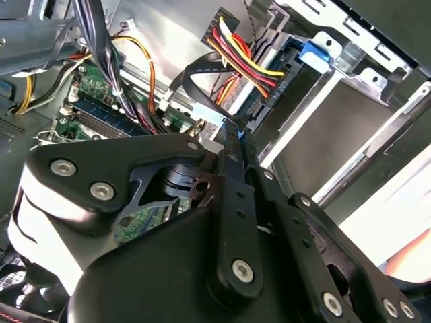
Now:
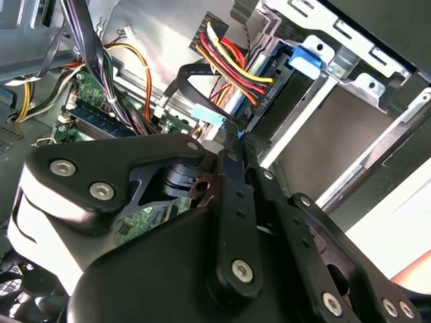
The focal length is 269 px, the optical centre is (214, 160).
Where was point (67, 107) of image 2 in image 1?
[70, 99]
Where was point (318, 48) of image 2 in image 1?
[327, 44]
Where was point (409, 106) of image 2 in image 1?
[410, 99]
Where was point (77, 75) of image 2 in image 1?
[80, 67]
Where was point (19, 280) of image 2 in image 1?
[23, 272]
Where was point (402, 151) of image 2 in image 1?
[402, 140]
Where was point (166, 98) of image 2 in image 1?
[171, 92]
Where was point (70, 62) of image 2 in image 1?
[73, 54]
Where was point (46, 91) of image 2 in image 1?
[47, 83]
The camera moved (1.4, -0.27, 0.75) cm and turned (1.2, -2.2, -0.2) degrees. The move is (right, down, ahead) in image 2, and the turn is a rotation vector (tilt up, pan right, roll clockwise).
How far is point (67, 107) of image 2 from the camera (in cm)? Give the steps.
Match in image 1: (70, 99)
Lens distortion: small
Corrected for the turn = (70, 99) rotated by (-1.2, 2.2, 0.2) degrees = (84, 106)
Disparity in x = 84 - 67 = 17 px
Pixels from centre = 84 - 214 = -130 px
Depth = (focal length * move right - pixels from centre * move ahead) / disparity = (269 * 1.4 - (-130) * 0.75) / 17 = (376.6 - (-97.5)) / 17 = 474.1 / 17 = 27.9 cm
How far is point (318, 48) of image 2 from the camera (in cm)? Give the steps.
Match in image 1: (327, 44)
Lens distortion: small
Corrected for the turn = (327, 44) rotated by (-1.2, 2.2, 0.2) degrees = (339, 49)
Disparity in x = 339 - 318 = 21 px
Pixels from centre = 339 - 214 = 125 px
Depth = (focal length * move right - pixels from centre * move ahead) / disparity = (269 * 1.4 - 125 * 0.75) / 21 = (376.6 - 93.75) / 21 = 282.85 / 21 = 13.5 cm
